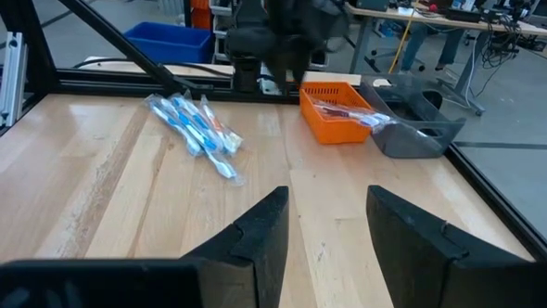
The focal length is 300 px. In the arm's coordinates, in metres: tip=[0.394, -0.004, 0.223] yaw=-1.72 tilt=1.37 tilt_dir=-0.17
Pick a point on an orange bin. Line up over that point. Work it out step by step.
Orange bin: pixel (335, 130)
Where the gripper would land: below the image
Error right in the image ≈ 0.070 m
Error up in the image ≈ 0.363 m
Image right, in the arm's axes = (cos(yaw), sin(yaw)) = (cos(-1.72), sin(-1.72)) = (-0.149, -0.989)
Image up, in the arm's axes = (-sin(yaw), cos(yaw)) = (0.989, -0.149)
Move = error right · image right + error up · image up = 0.070 · (-0.149, -0.989) + 0.363 · (0.989, -0.149) = (0.349, -0.123) m
Goal = tip + move = (0.394, -0.004) + (0.349, -0.123) = (0.743, -0.127) m
Distance to move = √(0.349² + (-0.123)²) = 0.370 m
Already lined up (within 0.02 m)? 0.370 ≥ 0.02, so no
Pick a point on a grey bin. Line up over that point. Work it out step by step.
Grey bin: pixel (417, 138)
Where the gripper would land: below the image
Error right in the image ≈ 0.210 m
Error up in the image ≈ 0.354 m
Image right, in the arm's axes = (cos(yaw), sin(yaw)) = (cos(-1.72), sin(-1.72)) = (-0.149, -0.989)
Image up, in the arm's axes = (-sin(yaw), cos(yaw)) = (0.989, -0.149)
Move = error right · image right + error up · image up = 0.210 · (-0.149, -0.989) + 0.354 · (0.989, -0.149) = (0.319, -0.260) m
Goal = tip + move = (0.394, -0.004) + (0.319, -0.260) = (0.713, -0.264) m
Distance to move = √(0.319² + (-0.260)²) = 0.412 m
Already lined up (within 0.02 m)? 0.412 ≥ 0.02, so no
